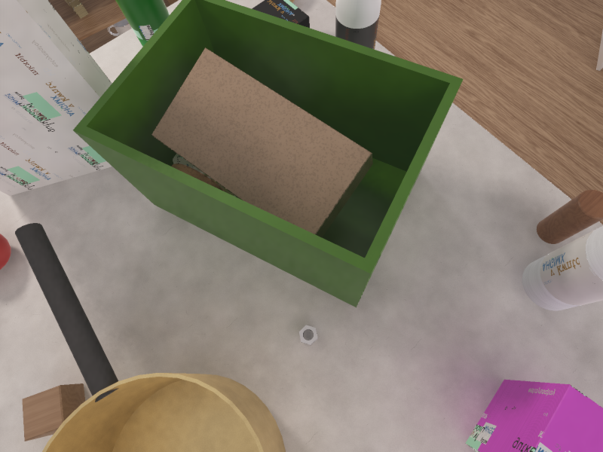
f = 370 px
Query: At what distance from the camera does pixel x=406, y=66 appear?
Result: about 34.1 cm
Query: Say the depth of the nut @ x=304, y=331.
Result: about 41.8 cm
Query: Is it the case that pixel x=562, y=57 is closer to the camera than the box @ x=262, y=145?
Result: nope
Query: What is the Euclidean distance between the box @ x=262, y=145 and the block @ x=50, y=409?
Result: about 34.7 cm
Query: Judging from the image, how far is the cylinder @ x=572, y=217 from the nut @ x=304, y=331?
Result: about 31.0 cm
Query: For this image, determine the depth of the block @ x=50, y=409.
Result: about 37.9 cm
